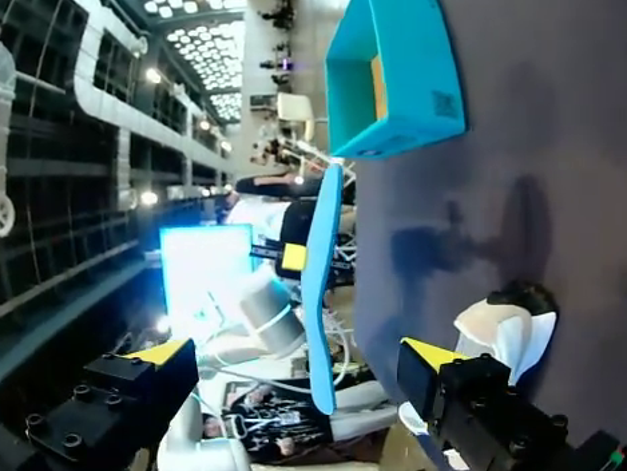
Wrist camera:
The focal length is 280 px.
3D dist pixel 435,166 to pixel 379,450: 3205 mm
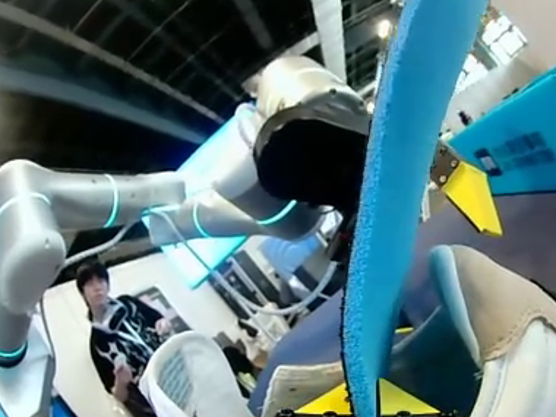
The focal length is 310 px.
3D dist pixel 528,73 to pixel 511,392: 7138 mm
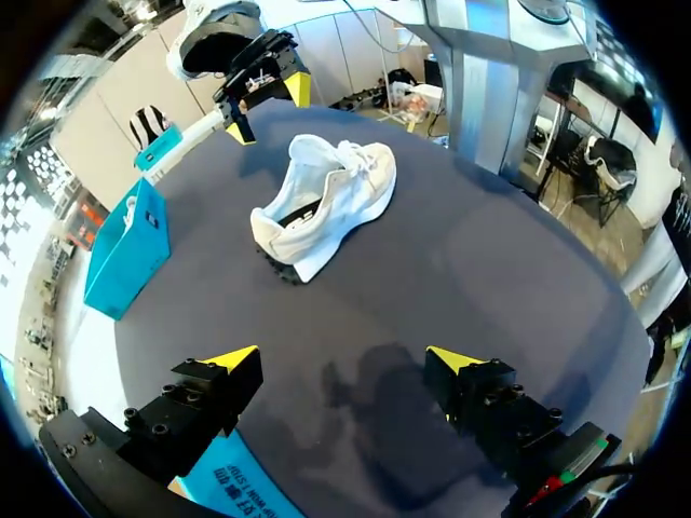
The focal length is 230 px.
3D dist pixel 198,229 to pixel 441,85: 2658 mm
